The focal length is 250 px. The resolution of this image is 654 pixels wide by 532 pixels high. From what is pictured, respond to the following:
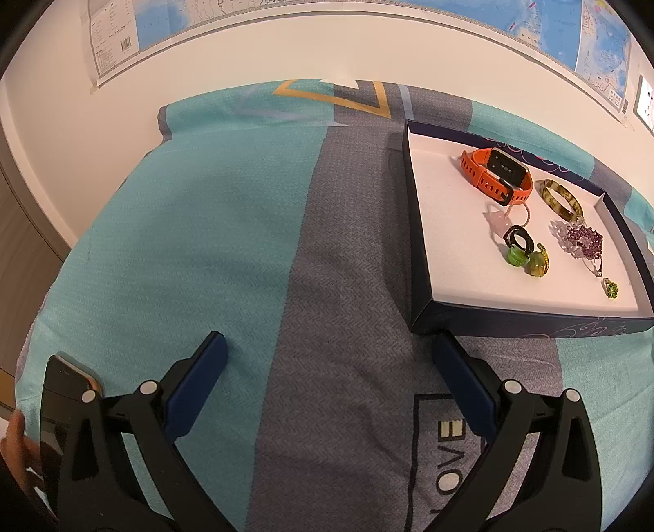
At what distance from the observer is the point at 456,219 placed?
156mm

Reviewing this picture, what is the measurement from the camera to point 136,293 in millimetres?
126

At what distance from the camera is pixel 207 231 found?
15.5 centimetres

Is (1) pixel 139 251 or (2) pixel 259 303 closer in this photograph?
(2) pixel 259 303

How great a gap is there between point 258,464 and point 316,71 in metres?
0.355

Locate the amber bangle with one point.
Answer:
[560,199]

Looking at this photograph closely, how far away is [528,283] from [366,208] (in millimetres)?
121

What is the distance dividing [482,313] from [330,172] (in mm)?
147

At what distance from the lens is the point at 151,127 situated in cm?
30.5

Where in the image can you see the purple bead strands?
(581,242)

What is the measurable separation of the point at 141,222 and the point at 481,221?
0.266 meters

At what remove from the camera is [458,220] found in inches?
6.12

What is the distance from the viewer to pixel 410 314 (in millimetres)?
117

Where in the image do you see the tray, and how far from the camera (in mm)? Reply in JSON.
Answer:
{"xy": [421, 229], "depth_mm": 120}

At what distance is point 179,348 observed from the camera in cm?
10.8

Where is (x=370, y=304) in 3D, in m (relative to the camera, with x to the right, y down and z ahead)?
(0.020, 0.020, 0.122)

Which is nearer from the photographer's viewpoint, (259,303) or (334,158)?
(259,303)

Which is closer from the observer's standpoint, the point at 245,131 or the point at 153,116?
the point at 245,131

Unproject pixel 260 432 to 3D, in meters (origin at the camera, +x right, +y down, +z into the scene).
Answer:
(-0.029, 0.071, 0.086)

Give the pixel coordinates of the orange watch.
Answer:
(497, 174)

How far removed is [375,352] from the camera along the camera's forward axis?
10.8 centimetres
